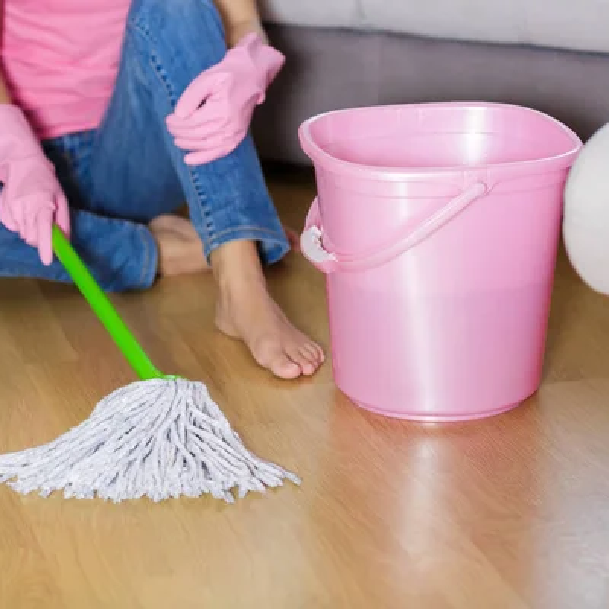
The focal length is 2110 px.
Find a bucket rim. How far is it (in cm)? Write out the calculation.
Pixel: (433, 172)
Edges: (305, 148), (582, 145)
Apparent size = √((582 − 305)² + (148 − 145)²) = 277 px
Real size ≈ 27.9 cm
Depth = focal length × real size / apparent size = 2110 × 27.9 / 277 = 212.5 cm
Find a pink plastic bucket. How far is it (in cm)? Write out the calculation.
Pixel: (437, 250)
Edges: (437, 104), (437, 420)
Apparent size = 420 − 104 = 316 px
Real size ≈ 32.3 cm
Depth = focal length × real size / apparent size = 2110 × 32.3 / 316 = 215.7 cm
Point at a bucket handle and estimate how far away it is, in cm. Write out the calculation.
Pixel: (385, 250)
Edges: (306, 258), (486, 191)
Apparent size = √((486 − 306)² + (258 − 191)²) = 192 px
Real size ≈ 19.3 cm
Depth = focal length × real size / apparent size = 2110 × 19.3 / 192 = 212.1 cm
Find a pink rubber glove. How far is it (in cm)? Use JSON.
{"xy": [20, 175], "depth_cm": 235.2}
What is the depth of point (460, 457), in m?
2.118
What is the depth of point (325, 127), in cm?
225.2
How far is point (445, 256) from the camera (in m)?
2.107
